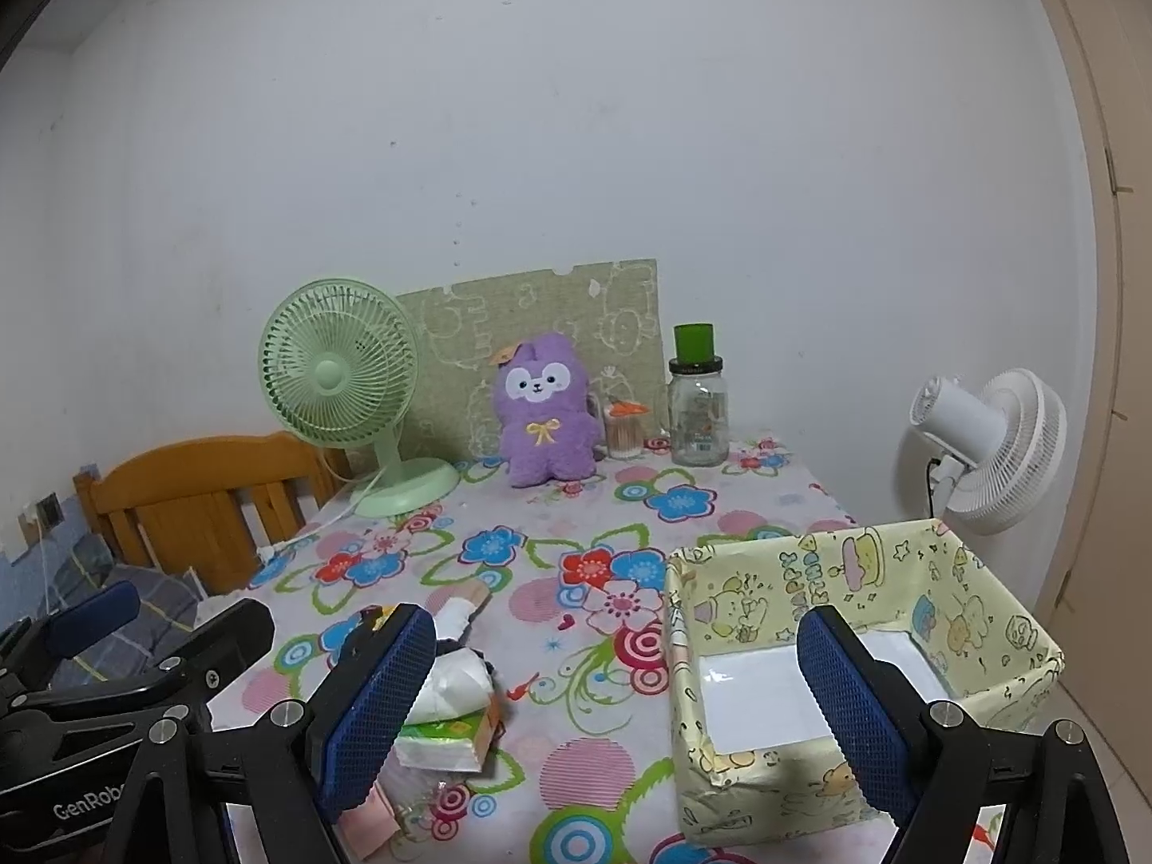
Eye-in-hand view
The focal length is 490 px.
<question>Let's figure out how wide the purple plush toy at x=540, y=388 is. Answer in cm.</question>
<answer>12.3 centimetres</answer>
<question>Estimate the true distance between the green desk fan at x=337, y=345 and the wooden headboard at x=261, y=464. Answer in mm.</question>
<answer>421 millimetres</answer>
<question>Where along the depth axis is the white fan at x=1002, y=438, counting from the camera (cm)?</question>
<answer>60.0 centimetres</answer>
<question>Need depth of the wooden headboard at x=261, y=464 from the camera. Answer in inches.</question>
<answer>28.9 inches</answer>
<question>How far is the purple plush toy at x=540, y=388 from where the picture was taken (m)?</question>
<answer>0.661 metres</answer>
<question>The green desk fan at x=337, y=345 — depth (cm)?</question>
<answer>49.8 centimetres</answer>
